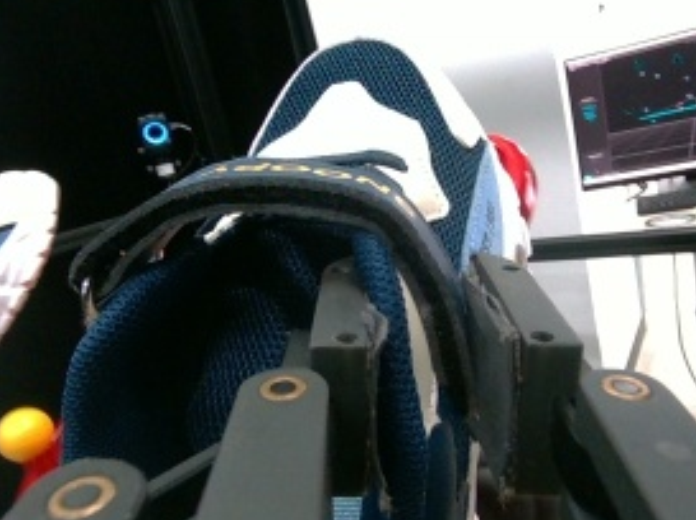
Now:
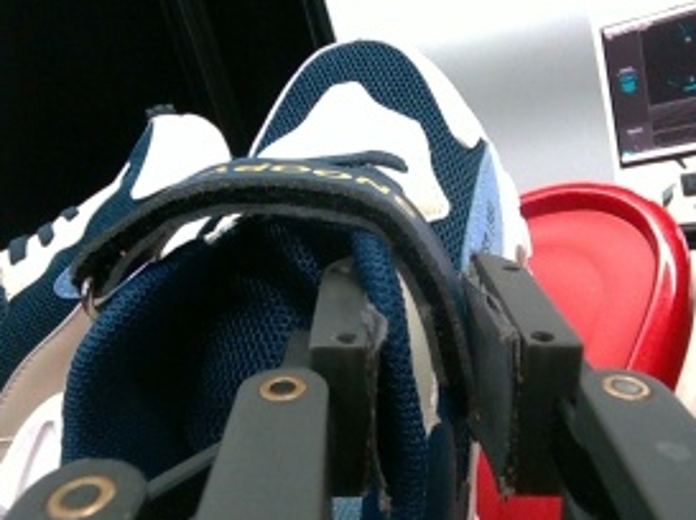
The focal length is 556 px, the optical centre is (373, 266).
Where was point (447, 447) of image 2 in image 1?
on the gripper
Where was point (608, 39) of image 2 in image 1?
[571, 71]
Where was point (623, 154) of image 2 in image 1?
[585, 177]
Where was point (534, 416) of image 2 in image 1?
on the gripper
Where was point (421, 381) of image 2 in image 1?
moved
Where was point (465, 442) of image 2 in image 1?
on the gripper
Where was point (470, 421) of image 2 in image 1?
on the gripper
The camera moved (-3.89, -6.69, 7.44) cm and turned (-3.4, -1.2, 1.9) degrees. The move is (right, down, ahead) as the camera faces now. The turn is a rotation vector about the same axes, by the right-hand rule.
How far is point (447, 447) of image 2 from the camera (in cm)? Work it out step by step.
Same point in image 1: it moves with the camera, so can't triangulate
Depth by eye ≈ 9.3 cm
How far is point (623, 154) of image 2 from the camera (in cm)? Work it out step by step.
Same point in image 1: (585, 177)
Lens distortion: small
With the camera's turn undone = (585, 177) rotated by (3.4, 1.2, -1.9) degrees = (597, 135)
Disparity in x = 597 - 623 = -26 px
Pixels from centre = 597 - 373 = 224 px
Depth = (focal length * move right - pixels from centre * move ahead) / disparity = (556 * (-3.89) - 224 * 7.44) / (-26) = (-2162.84 - 1666.56) / (-26) = -3829.4 / (-26) = 147.3 cm
